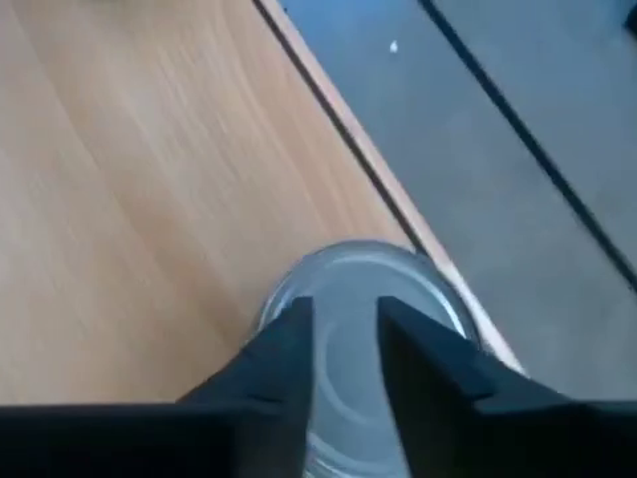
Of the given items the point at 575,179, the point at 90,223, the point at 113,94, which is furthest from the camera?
the point at 575,179

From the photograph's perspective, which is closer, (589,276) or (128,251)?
(128,251)

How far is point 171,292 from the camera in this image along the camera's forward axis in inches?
6.50

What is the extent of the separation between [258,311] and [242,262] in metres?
0.02

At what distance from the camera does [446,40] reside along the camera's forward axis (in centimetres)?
167.3

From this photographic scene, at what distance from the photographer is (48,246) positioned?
6.19 inches

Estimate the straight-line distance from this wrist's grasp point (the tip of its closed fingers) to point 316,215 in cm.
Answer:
9.2

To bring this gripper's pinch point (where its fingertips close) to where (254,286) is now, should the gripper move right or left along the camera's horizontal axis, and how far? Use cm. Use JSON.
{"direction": "left", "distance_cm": 3.4}

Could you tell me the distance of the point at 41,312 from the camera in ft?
0.49

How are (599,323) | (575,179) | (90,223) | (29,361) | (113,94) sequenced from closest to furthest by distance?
1. (29,361)
2. (90,223)
3. (113,94)
4. (599,323)
5. (575,179)

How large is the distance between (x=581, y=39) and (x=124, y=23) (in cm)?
229.6

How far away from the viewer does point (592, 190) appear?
5.288 feet

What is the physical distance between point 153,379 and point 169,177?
8.1 centimetres

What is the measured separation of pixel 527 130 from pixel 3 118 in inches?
68.70

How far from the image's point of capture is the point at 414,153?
1413 mm

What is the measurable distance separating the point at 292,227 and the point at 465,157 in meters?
1.41

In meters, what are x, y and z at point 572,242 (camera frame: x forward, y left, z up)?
(1.490, -0.870, -0.012)

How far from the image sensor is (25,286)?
0.494ft

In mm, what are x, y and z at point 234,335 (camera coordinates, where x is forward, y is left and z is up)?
(167, 33, -37)

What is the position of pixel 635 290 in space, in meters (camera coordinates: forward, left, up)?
(1.498, -1.090, -0.176)

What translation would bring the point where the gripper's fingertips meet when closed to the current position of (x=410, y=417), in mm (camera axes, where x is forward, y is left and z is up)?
(-28, -9, -15)

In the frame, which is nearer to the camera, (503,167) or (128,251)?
(128,251)

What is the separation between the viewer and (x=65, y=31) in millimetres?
189

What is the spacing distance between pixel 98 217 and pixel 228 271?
5.5cm

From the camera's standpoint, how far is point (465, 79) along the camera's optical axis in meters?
1.62

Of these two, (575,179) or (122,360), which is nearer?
(122,360)

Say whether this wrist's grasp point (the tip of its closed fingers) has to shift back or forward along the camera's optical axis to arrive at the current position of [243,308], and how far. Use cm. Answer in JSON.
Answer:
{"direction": "forward", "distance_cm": 6.2}
